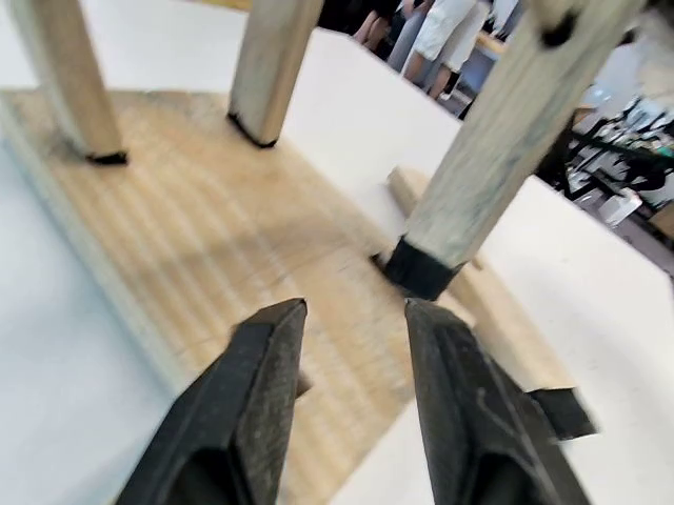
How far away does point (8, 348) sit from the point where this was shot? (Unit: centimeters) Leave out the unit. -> 11
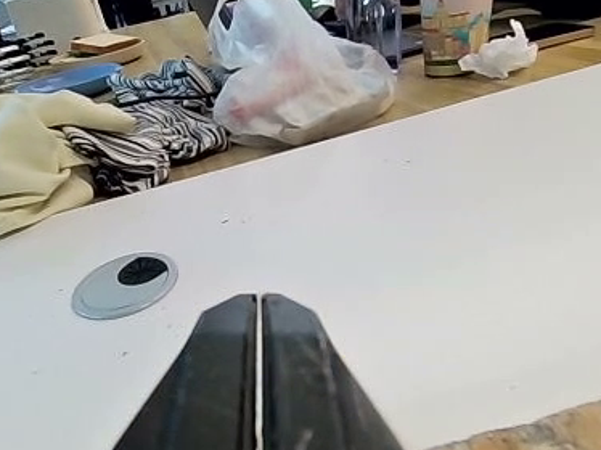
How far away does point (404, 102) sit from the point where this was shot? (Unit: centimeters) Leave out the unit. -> 52
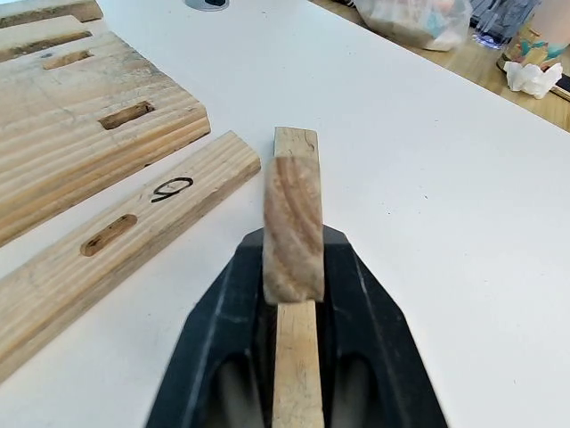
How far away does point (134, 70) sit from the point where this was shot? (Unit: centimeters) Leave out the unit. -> 21
